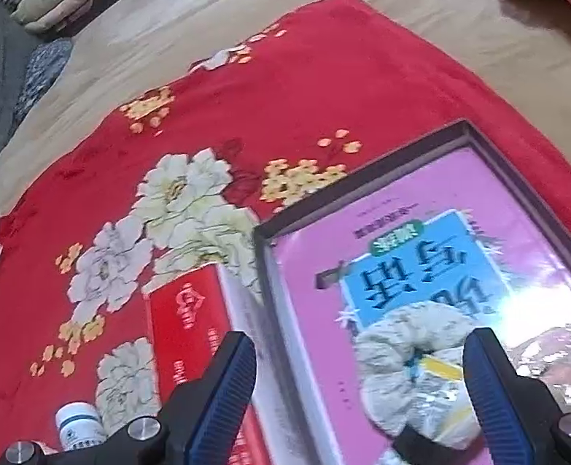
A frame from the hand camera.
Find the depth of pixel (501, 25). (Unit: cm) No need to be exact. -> 49 cm
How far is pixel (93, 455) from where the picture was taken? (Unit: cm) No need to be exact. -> 8 cm
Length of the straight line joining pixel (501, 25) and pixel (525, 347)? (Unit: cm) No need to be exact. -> 44 cm
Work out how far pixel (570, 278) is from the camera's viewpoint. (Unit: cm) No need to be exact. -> 27 cm
